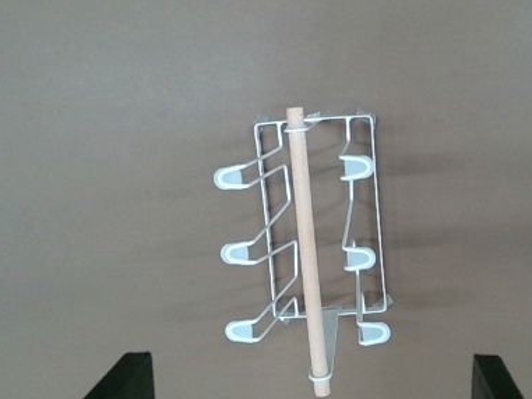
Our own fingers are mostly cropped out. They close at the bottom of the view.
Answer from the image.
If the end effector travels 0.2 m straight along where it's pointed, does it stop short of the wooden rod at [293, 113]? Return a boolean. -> true
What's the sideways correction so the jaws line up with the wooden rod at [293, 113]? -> 3.2 cm to the left
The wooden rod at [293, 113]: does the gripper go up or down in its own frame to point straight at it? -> up
